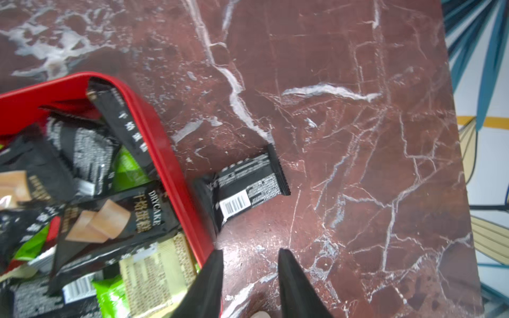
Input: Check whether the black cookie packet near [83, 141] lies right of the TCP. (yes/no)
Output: No.
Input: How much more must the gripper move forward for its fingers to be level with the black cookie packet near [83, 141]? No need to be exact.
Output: About 5 centimeters.
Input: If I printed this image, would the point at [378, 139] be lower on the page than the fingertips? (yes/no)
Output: No.
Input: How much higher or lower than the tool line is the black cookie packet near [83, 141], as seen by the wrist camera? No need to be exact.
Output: 4 centimeters up in the wrist view.
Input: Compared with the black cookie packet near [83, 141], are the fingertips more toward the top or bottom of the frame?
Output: The fingertips are closer to the bottom edge than the black cookie packet near [83, 141].
